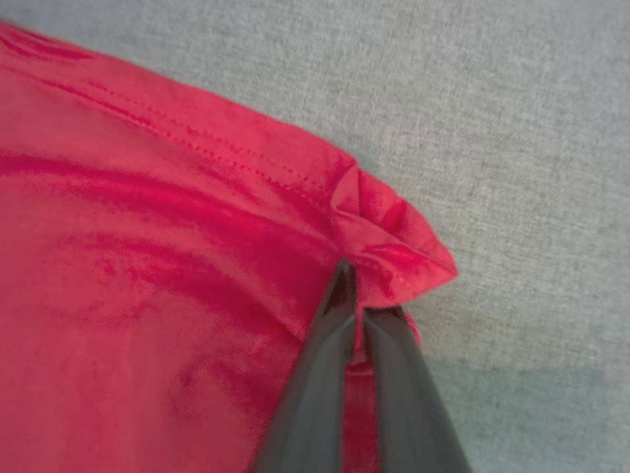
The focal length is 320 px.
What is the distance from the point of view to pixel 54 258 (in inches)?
3.97

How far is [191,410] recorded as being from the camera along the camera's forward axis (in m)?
0.095

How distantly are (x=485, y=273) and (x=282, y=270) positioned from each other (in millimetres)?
60

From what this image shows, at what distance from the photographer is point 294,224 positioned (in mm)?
95

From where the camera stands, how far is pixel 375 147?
3.72 inches

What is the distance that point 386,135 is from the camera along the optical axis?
3.72 inches

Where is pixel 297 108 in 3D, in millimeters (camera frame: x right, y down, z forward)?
(-5, -38, 96)

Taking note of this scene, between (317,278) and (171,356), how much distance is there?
4.8 cm

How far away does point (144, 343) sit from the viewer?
0.098m

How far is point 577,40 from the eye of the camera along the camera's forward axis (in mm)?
89

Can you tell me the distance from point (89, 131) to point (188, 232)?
1.70 inches

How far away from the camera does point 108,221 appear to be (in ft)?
0.330

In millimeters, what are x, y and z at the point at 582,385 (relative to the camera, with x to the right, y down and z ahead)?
(79, 45, 86)

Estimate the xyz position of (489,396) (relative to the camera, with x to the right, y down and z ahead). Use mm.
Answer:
(52, 47, 90)

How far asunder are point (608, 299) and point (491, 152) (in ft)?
0.185

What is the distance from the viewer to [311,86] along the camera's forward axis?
0.316 feet

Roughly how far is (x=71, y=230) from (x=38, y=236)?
0.010 metres
